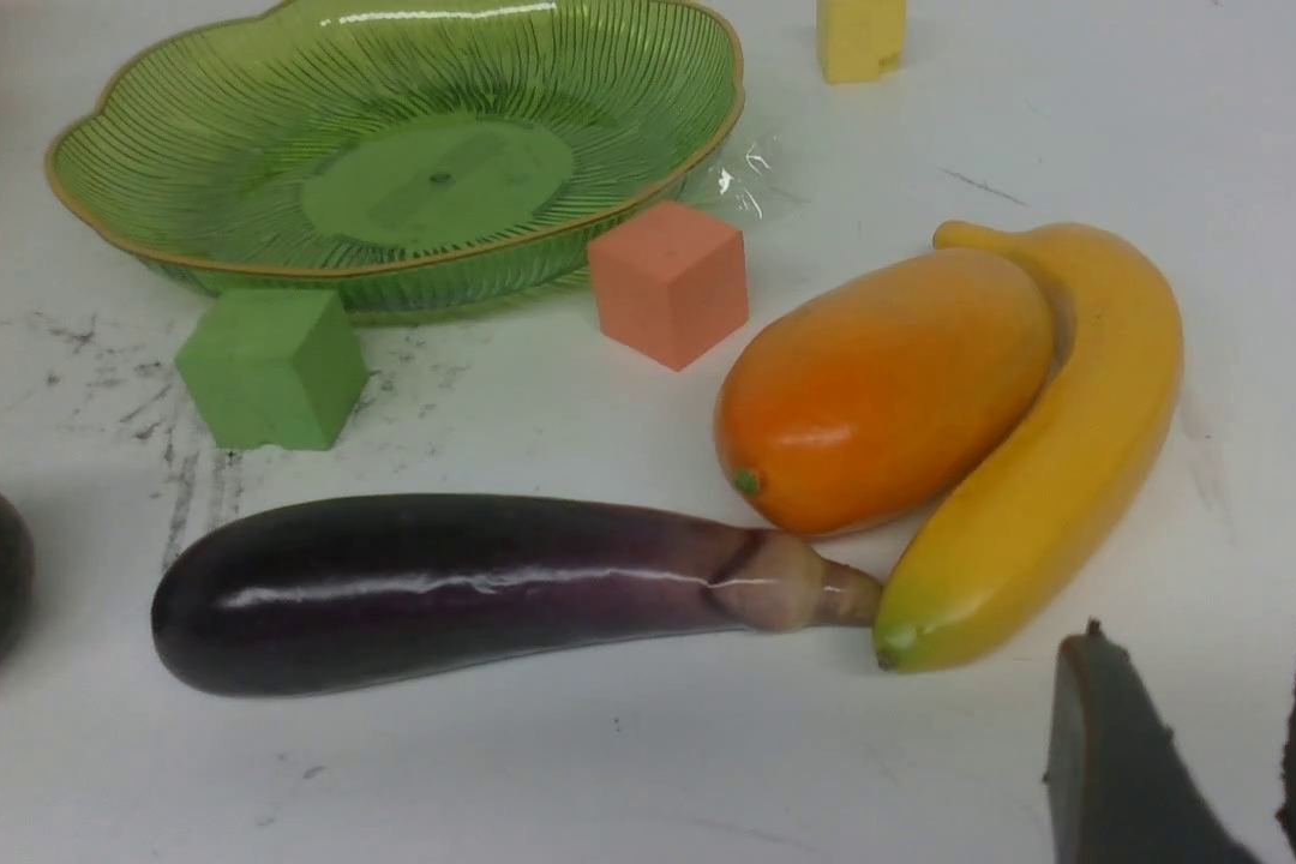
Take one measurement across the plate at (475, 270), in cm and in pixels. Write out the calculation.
Actual size ≈ 22.6 cm
Opposite edges: (46, 162), (706, 162)
Apparent size = 706 − 46 = 660 px
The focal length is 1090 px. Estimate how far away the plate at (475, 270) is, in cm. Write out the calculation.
Distance from the camera = focal length × actual size ÷ apparent size = 1090 × 22.6 ÷ 660 = 37.3 cm
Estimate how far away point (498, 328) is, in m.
0.367
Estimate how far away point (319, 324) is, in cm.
31.7
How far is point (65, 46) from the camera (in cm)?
55.2
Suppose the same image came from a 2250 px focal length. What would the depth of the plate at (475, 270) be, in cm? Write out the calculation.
Distance from the camera = focal length × actual size ÷ apparent size = 2250 × 22.6 ÷ 660 = 77.0 cm
